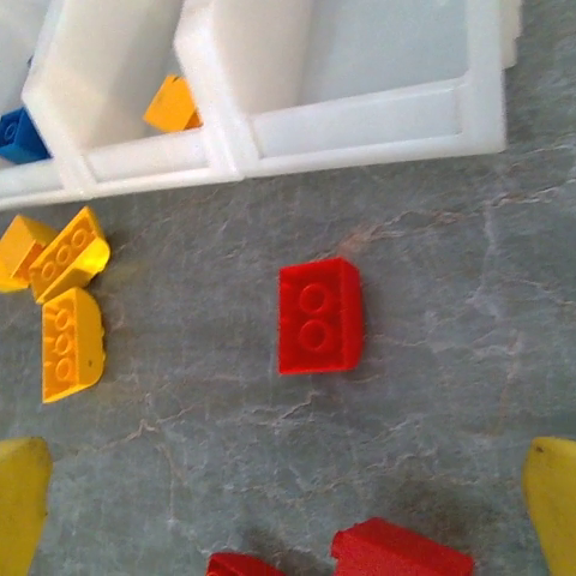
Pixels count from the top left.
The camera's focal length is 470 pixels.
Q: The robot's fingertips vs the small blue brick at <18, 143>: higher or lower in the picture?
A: Lower
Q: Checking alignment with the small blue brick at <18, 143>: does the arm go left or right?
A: Left
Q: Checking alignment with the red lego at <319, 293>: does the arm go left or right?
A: Right
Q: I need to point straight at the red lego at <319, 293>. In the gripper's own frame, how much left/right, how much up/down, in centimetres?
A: Right by 1.4 centimetres / down by 2.1 centimetres
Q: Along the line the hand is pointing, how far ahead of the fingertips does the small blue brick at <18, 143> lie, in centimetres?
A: 27.4 centimetres
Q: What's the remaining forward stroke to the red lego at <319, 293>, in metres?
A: 0.113 metres
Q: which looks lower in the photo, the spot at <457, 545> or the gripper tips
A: The spot at <457, 545>
